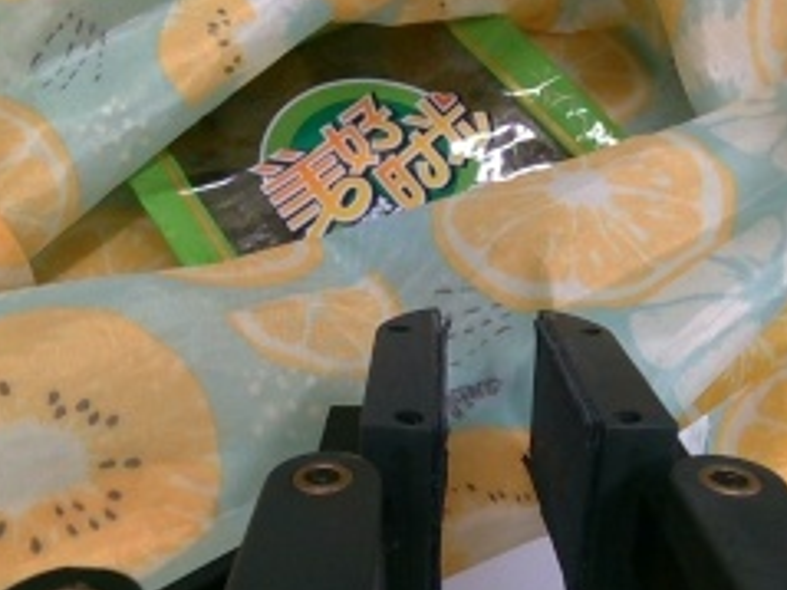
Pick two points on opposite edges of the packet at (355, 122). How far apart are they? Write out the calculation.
True size ~ 10.3 cm
Edges: (137, 189), (550, 64)
Size in the image = sqrt((550 - 137)**2 + (189 - 64)**2) = 432 px
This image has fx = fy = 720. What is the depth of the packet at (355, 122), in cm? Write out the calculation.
Distance from the camera = focal length * true size / size in the image = 720 * 10.3 / 432 = 17.2 cm
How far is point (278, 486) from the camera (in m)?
0.070
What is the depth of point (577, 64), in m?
0.190
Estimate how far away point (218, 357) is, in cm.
9.6
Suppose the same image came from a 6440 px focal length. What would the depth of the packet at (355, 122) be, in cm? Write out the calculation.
Distance from the camera = focal length * true size / size in the image = 6440 * 10.3 / 432 = 153.5 cm
